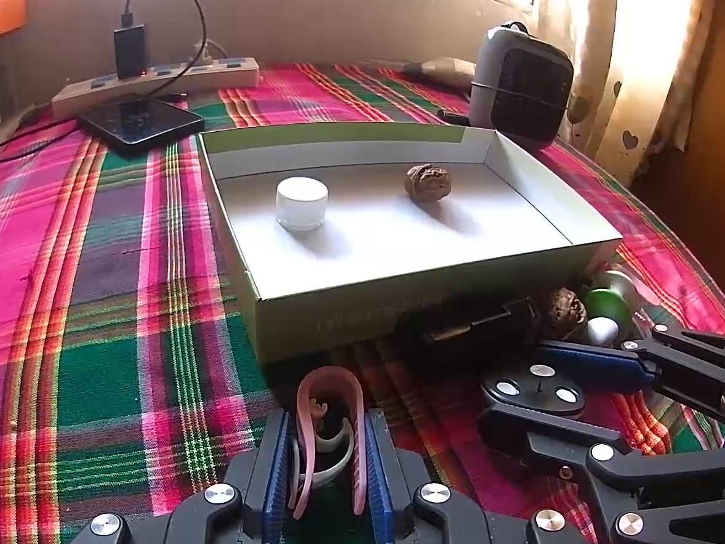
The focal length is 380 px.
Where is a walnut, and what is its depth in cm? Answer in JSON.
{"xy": [428, 182], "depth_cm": 21.6}
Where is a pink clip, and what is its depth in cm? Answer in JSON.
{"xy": [330, 430], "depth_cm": 12.2}
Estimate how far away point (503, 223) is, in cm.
23.4
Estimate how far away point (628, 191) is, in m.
0.368
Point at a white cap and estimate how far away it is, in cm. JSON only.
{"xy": [301, 204], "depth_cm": 18.4}
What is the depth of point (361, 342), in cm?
15.7
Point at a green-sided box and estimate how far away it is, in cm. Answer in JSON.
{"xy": [418, 300], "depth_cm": 14.5}
